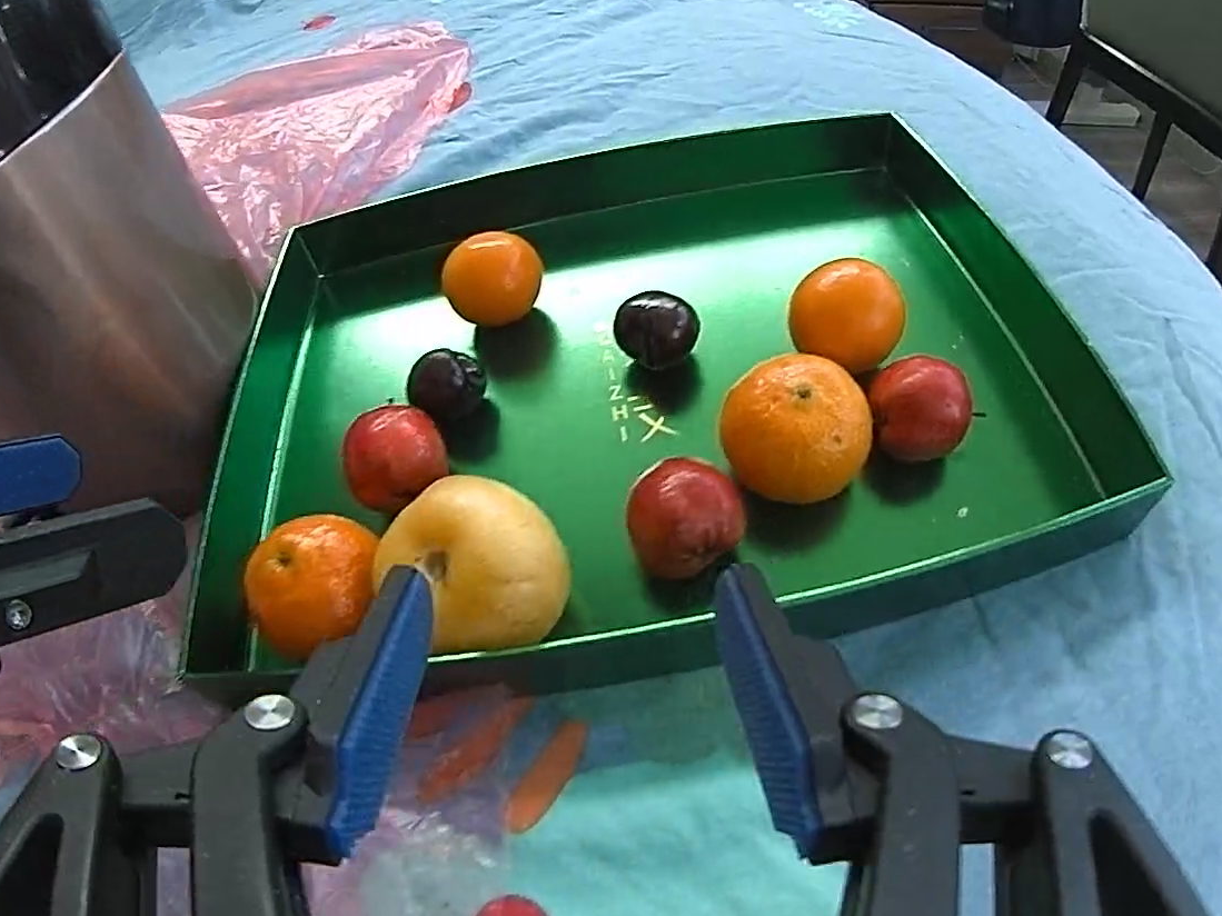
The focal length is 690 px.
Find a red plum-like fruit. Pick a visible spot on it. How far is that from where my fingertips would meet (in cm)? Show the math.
Where the fingertips would meet: pixel (578, 591), depth ≈ 12.9 cm
Red plum-like fruit: pixel (685, 519), depth ≈ 17.7 cm
Forward = object depth - fingertip depth = 17.7 - 12.9 = 4.8 cm
Right of the fingertips ≈ 2.9 cm
Down from the fingertips ≈ -0.6 cm
Straight-line distance = √(forward² + right² + down²) = √(4.8² + 2.9² + (-0.6)²) = 5.6 cm
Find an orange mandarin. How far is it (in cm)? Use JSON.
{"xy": [305, 580], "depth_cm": 17.0}
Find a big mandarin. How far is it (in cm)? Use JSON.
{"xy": [796, 425], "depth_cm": 18.0}
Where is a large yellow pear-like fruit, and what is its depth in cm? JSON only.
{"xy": [483, 564], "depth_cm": 15.9}
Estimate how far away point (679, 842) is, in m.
0.141
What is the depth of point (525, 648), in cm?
15.7
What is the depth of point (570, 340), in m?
0.262
